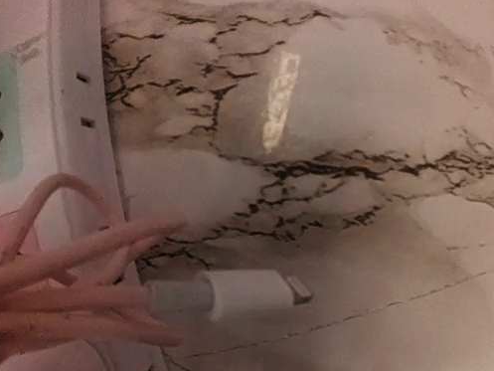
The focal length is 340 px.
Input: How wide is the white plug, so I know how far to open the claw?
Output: 15 millimeters
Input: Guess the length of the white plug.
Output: 48 millimeters
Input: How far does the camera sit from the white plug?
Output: 102 millimeters
